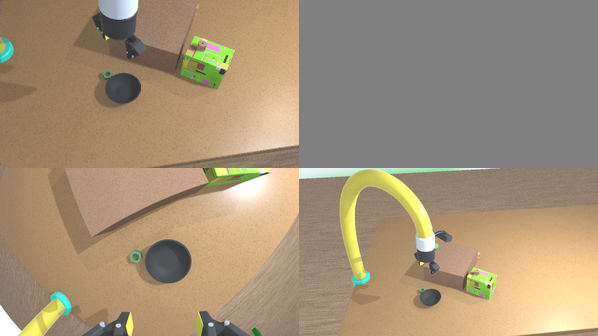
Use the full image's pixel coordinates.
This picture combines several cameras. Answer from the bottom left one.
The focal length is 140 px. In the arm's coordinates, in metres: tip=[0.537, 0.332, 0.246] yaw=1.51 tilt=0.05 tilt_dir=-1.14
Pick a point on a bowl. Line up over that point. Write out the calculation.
Bowl: at (168, 261)
Going straight down, the gripper lands at: (167, 259)
Gap right in the picture ≈ 0.002 m
Gap up in the picture ≈ -0.005 m
Picture right, in the arm's axes = (cos(yaw), sin(yaw)) = (cos(1.51), sin(1.51)) = (0.061, 0.998)
Picture up, in the arm's axes = (-sin(yaw), cos(yaw)) = (-0.998, 0.061)
Move = gap right · picture right + gap up · picture up = 0.002 · (0.061, 0.998) + (-0.005) · (-0.998, 0.061) = (0.005, 0.002) m
Target = tip + move = (0.537, 0.332) + (0.005, 0.002) = (0.542, 0.334) m
Distance to move = √(0.005² + 0.002²) = 0.005 m
Lined up already (within 0.02 m)? 0.005 < 0.02, so yes
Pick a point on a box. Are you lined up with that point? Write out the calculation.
Box: at (127, 178)
Going straight down, the gripper lands at: (167, 259)
Gap right in the picture ≈ -0.057 m
Gap up in the picture ≈ 0.157 m
Picture right, in the arm's axes = (cos(yaw), sin(yaw)) = (cos(1.51), sin(1.51)) = (0.061, 0.998)
Picture up, in the arm's axes = (-sin(yaw), cos(yaw)) = (-0.998, 0.061)
Move = gap right · picture right + gap up · picture up = -0.057 · (0.061, 0.998) + 0.157 · (-0.998, 0.061) = (-0.160, -0.047) m
Target = tip + move = (0.537, 0.332) + (-0.160, -0.047) = (0.377, 0.285) m
Distance to move = √((-0.160)² + (-0.047)²) = 0.167 m
Lined up (within 0.02 m)? 0.167 ≥ 0.02, so no
